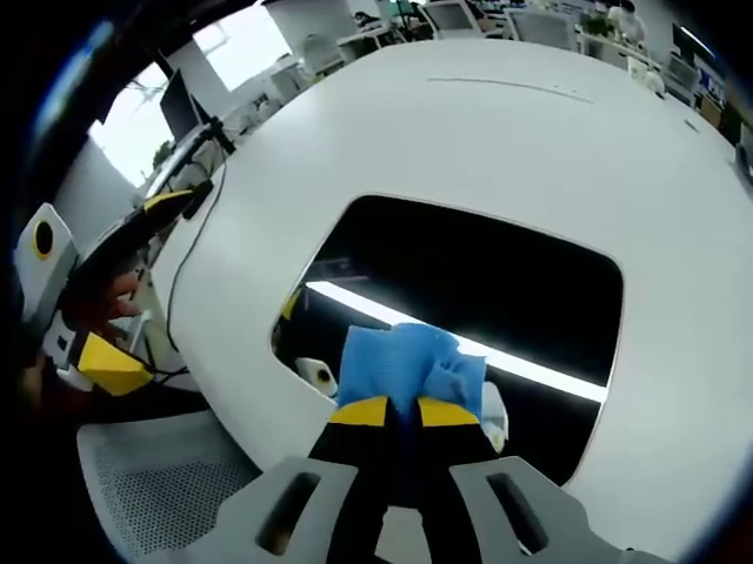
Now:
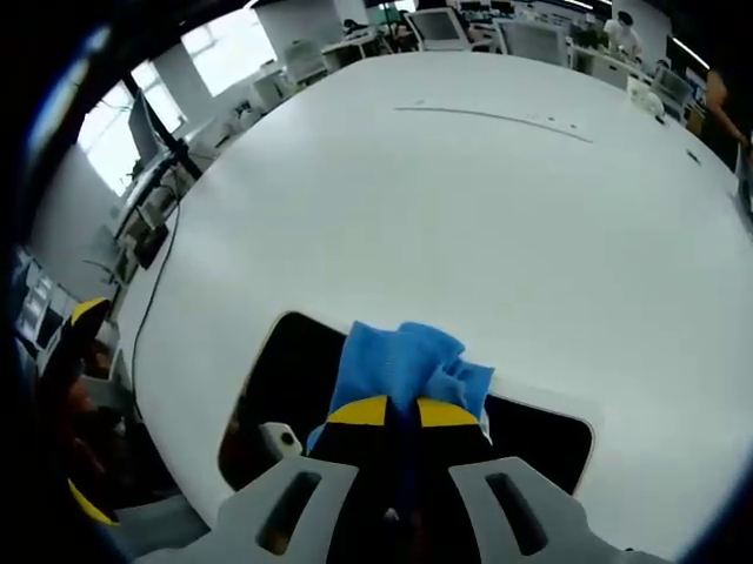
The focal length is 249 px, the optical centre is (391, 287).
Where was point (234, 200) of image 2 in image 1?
[288, 148]
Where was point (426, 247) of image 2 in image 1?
[468, 153]
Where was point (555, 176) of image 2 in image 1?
[559, 119]
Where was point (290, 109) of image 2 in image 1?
[325, 87]
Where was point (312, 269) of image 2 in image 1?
[378, 172]
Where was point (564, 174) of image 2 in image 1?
[565, 118]
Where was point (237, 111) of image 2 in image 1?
[254, 103]
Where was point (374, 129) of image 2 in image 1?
[412, 93]
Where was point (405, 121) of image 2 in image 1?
[437, 87]
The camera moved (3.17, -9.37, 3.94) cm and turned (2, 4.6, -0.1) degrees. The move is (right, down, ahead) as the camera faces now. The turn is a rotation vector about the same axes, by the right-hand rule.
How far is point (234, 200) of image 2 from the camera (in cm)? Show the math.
Same point in image 1: (288, 148)
Lens distortion: too large to triangulate
Estimated depth ≈ 29.4 cm
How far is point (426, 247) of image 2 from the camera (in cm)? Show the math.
Same point in image 1: (468, 153)
Lens distortion: too large to triangulate
Estimated depth ≈ 17.8 cm
